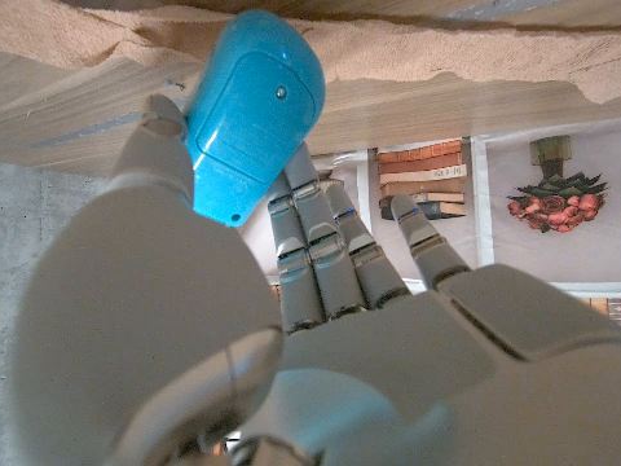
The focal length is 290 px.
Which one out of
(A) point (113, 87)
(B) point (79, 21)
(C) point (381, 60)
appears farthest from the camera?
(A) point (113, 87)

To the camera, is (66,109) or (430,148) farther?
(430,148)

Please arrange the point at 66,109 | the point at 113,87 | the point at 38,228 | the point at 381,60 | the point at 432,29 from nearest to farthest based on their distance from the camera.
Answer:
1. the point at 432,29
2. the point at 381,60
3. the point at 113,87
4. the point at 66,109
5. the point at 38,228

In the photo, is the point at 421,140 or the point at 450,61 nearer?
the point at 450,61

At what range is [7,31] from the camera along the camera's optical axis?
0.157 m

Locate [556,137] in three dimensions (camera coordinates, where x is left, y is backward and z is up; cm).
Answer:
(-31.6, -38.1, 11.2)

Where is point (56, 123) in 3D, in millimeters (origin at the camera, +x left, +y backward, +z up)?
(337, -376, 133)

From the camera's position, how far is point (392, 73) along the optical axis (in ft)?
0.809

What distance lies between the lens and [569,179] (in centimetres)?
37.5

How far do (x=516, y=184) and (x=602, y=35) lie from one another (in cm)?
22.3

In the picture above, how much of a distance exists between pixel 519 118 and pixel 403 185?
0.525 ft

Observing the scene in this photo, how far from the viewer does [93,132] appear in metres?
0.412

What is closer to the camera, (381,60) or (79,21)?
(79,21)

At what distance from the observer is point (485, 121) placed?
36.7 centimetres

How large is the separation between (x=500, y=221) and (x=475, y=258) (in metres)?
0.055

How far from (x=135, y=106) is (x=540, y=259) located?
53.1 cm

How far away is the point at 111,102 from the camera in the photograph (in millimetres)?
315

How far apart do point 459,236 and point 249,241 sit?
0.389 metres

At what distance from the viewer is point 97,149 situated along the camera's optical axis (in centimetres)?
50.4

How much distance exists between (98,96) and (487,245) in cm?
50.6

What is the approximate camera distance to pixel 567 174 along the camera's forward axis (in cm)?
37.6

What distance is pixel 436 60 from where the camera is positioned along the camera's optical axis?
0.233 metres

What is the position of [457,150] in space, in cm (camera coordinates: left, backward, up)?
(-21.6, -43.5, 11.1)
